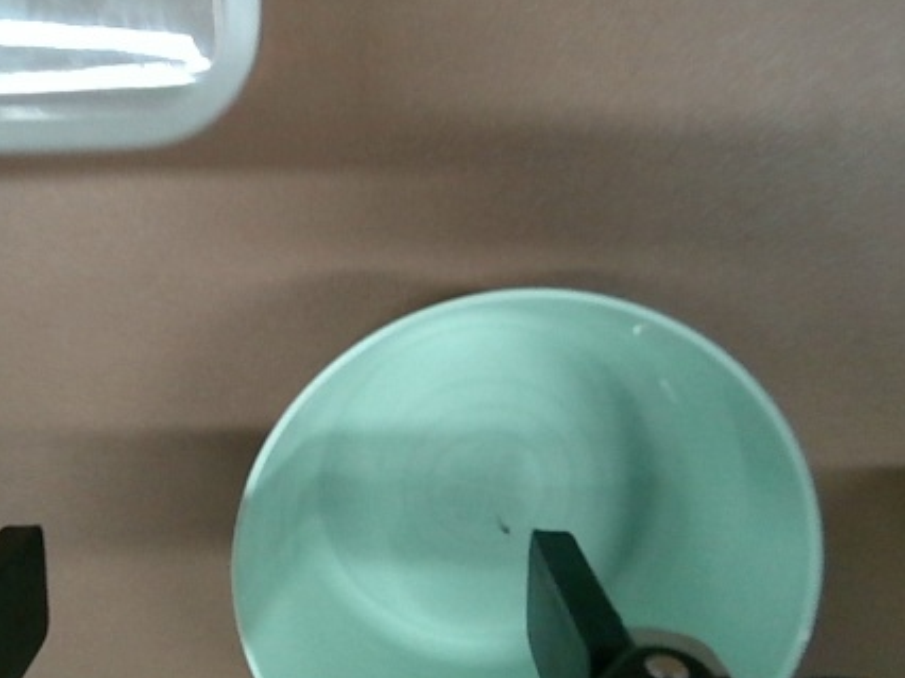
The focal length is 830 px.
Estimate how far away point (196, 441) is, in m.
0.205
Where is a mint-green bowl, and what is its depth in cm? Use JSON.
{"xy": [493, 417], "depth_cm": 20.5}
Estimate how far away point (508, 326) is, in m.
0.200
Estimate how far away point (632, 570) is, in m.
0.209
